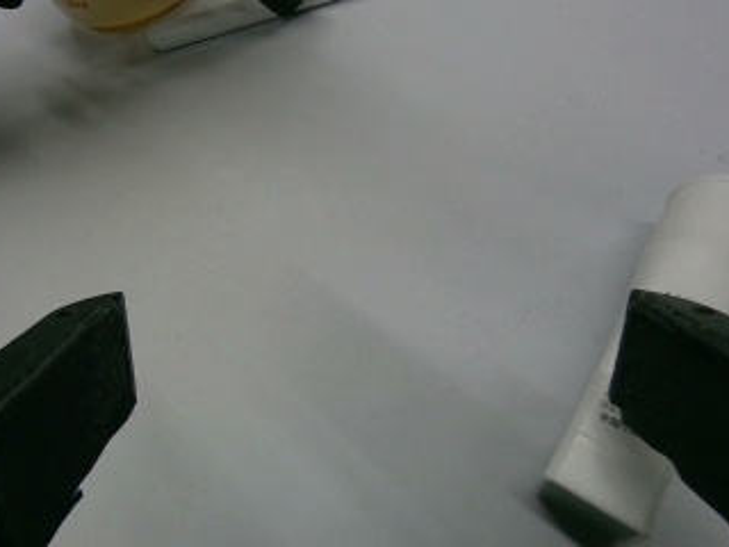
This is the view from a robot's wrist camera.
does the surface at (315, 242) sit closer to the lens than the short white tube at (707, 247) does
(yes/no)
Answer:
No.
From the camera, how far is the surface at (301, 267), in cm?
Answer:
16 cm.
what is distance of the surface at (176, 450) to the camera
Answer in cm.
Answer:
14 cm.
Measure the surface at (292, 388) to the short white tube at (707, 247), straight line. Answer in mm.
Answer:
108 mm.
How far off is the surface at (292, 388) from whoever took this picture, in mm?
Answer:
140 mm.
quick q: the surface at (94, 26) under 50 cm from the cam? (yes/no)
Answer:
Yes.
